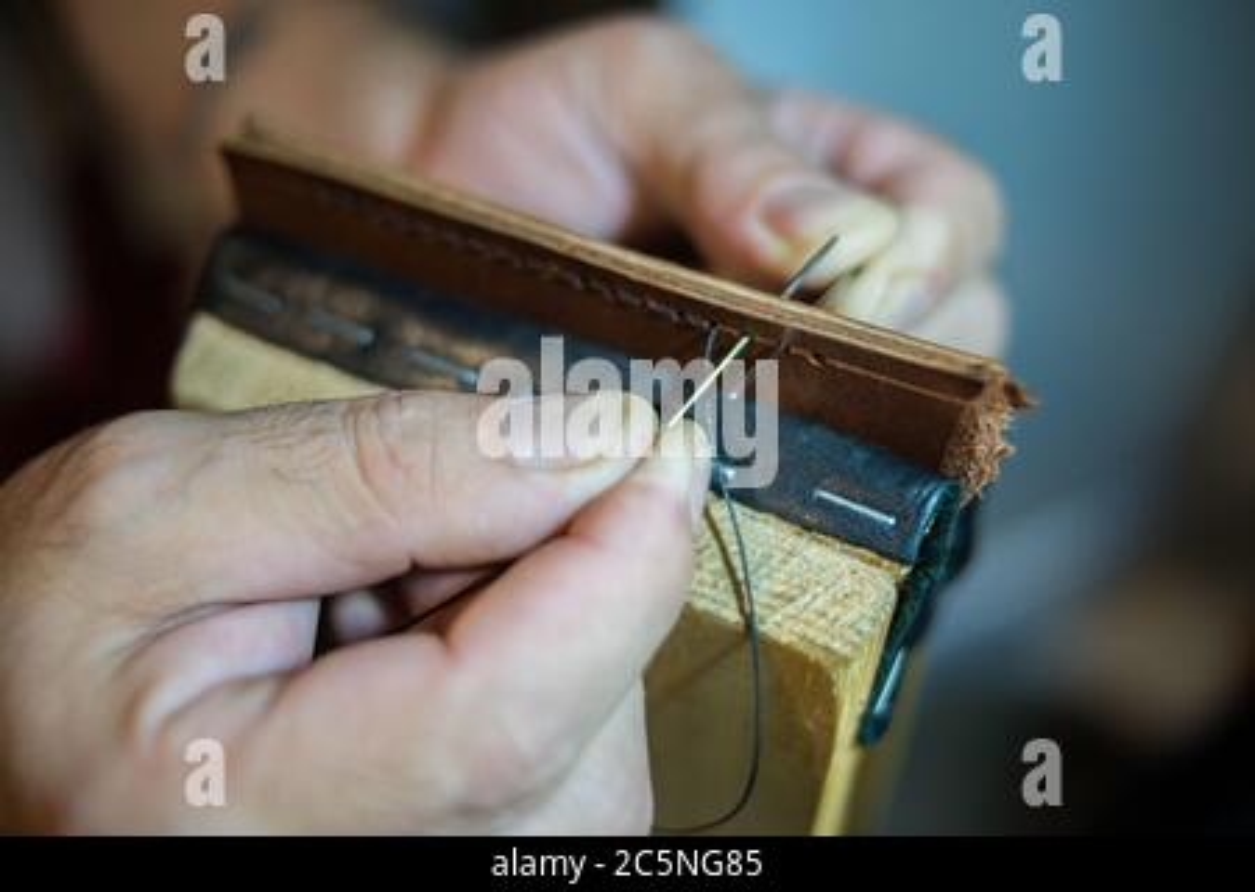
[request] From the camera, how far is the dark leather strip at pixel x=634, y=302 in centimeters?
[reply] 25
